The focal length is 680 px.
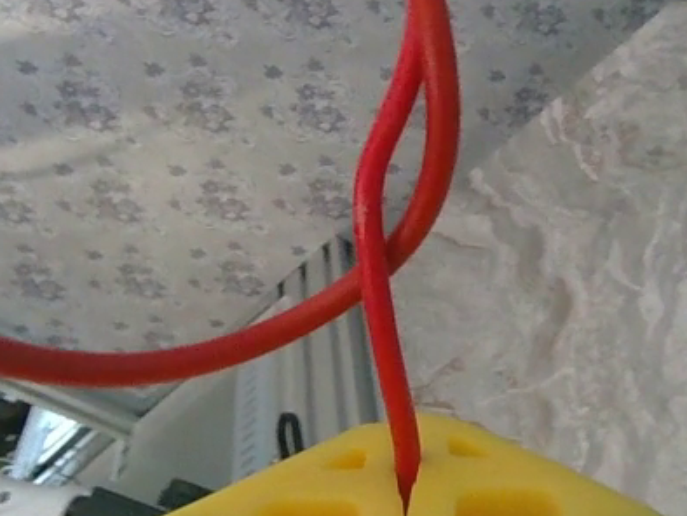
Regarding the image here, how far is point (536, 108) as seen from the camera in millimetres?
541

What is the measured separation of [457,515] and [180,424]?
60.5 centimetres

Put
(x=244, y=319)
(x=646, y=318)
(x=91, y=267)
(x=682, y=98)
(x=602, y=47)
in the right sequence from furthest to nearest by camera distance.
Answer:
(x=244, y=319) → (x=91, y=267) → (x=602, y=47) → (x=682, y=98) → (x=646, y=318)

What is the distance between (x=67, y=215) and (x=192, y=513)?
0.547 metres

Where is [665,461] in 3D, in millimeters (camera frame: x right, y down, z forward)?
(137, 86, 286)

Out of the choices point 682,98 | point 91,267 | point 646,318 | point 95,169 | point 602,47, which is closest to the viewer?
point 646,318

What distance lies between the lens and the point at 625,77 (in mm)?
422

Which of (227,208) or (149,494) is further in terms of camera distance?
(149,494)

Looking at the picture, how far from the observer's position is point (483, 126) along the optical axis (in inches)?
21.55

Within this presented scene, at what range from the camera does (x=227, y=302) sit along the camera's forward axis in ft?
2.126

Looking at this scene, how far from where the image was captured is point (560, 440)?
13.01 inches

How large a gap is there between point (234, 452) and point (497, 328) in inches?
9.97

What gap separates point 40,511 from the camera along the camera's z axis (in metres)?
0.318

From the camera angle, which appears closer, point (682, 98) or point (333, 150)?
point (682, 98)

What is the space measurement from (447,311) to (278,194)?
20.2 cm

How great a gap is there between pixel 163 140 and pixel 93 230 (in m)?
0.109

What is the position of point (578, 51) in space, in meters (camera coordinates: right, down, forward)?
(0.184, -0.162, 0.510)

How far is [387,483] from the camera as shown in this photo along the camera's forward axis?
0.075 m

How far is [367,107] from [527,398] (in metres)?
0.268

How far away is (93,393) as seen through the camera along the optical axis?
693mm

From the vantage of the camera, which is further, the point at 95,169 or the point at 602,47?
the point at 95,169

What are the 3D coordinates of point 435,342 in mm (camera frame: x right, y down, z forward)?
(58, 53, 434)

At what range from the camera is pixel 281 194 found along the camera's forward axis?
57.6 centimetres
